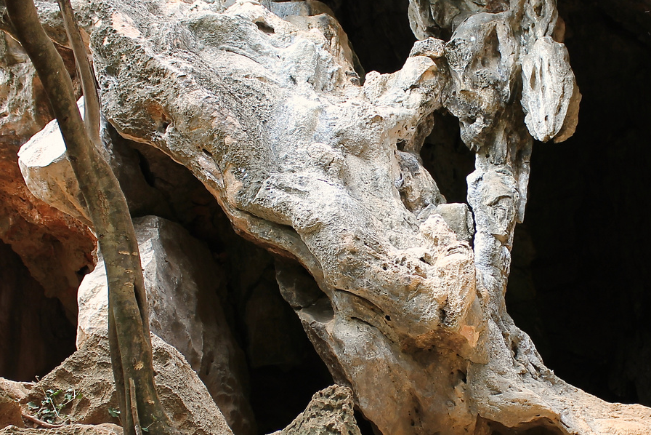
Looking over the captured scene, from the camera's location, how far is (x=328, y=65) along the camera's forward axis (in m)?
7.45

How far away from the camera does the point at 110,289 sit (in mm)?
2999

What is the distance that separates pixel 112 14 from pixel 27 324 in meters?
5.06

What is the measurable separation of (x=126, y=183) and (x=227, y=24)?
5.89 feet

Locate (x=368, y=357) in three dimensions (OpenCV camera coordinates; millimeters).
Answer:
(328, 1074, 6172)

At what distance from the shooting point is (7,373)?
31.4ft

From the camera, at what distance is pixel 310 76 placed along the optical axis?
283 inches

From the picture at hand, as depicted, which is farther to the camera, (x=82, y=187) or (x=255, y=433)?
(x=255, y=433)

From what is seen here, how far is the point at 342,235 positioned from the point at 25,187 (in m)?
4.59

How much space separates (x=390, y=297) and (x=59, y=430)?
2.87 meters

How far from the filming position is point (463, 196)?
1086 centimetres

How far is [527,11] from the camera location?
798 centimetres

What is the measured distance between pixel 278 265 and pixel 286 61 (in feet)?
5.83

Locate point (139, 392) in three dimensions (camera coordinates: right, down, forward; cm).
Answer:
(-67, 63, 296)

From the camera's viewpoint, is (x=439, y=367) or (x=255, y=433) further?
(x=255, y=433)

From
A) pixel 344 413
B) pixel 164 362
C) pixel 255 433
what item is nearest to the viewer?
pixel 344 413

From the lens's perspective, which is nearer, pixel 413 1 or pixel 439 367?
pixel 439 367

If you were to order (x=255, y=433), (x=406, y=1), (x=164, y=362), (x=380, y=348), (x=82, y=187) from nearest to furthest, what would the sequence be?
(x=82, y=187) → (x=164, y=362) → (x=380, y=348) → (x=255, y=433) → (x=406, y=1)

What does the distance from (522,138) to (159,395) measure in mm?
5653

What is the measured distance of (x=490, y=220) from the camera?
7518mm

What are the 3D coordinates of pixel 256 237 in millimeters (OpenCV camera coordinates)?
(-533, 161, 6409)

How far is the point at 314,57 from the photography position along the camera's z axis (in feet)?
24.0

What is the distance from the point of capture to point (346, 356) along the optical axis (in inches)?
245
